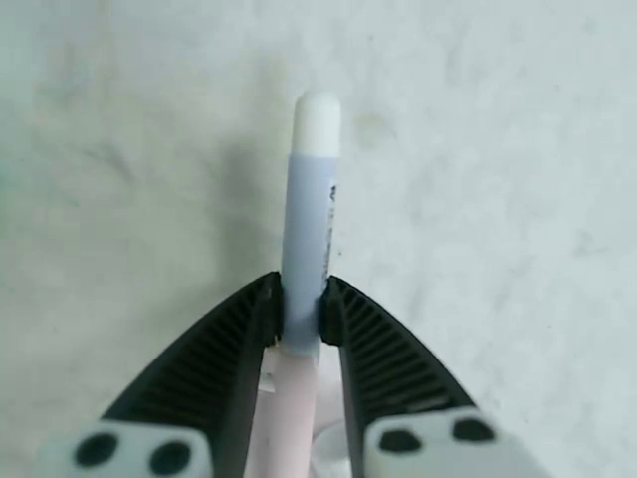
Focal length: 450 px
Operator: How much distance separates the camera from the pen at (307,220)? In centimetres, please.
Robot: Roughly 12.3 centimetres
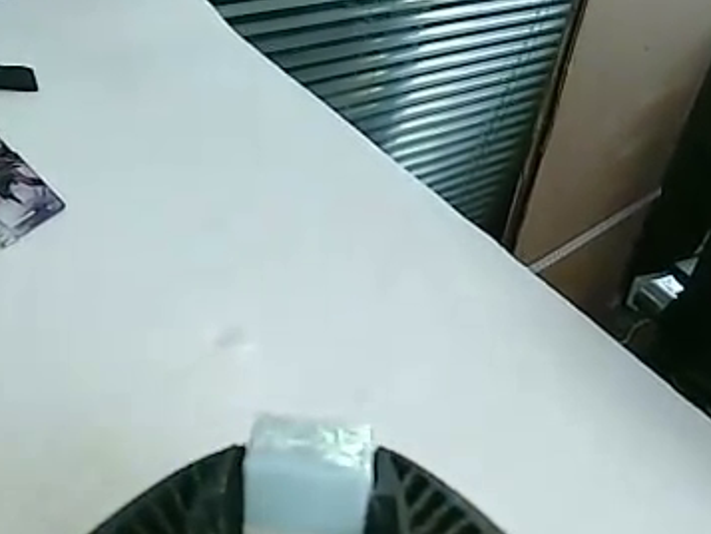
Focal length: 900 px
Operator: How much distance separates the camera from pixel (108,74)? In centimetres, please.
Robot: Roughly 65.9 centimetres
